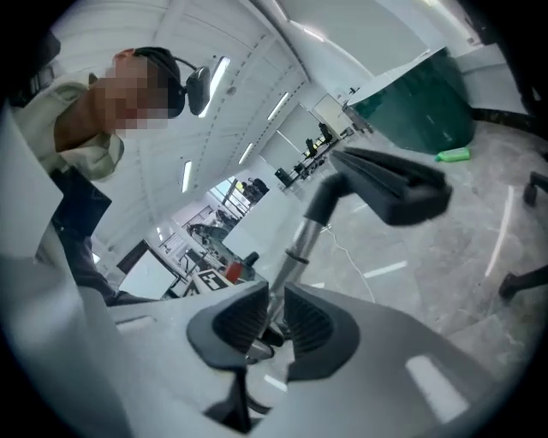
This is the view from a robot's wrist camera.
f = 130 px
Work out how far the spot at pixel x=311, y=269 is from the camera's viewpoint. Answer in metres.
0.81 metres.

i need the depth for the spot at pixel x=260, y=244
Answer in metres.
1.90 metres.

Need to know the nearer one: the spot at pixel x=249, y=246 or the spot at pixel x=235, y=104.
The spot at pixel x=249, y=246.

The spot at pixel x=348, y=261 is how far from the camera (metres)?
0.62 metres.

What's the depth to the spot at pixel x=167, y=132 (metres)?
1.87 metres.

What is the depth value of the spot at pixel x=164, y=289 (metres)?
2.06 metres.

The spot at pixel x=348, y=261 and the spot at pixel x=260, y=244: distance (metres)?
1.42 metres.

